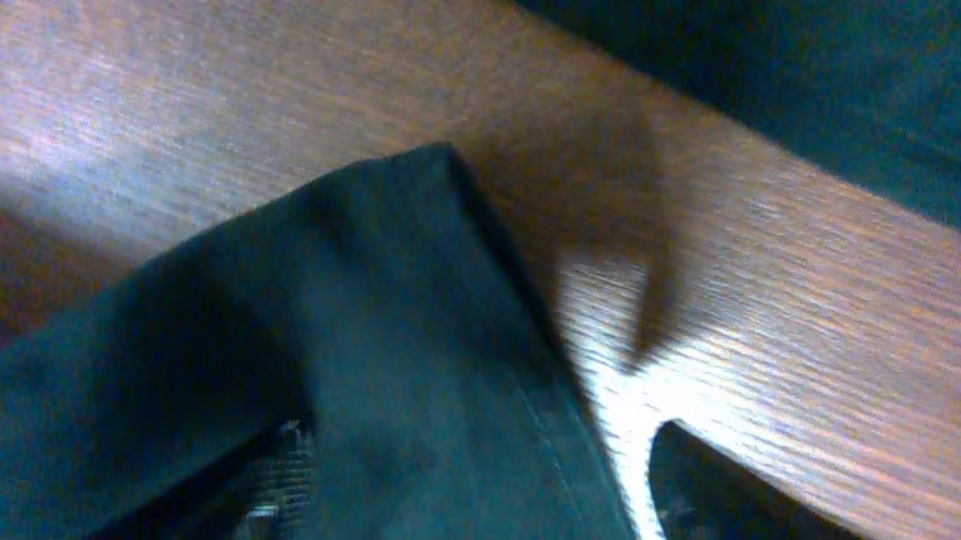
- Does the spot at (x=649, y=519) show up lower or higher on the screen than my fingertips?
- lower
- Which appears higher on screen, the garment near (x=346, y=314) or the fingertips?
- the garment near (x=346, y=314)
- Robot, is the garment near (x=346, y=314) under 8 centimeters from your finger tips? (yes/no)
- yes
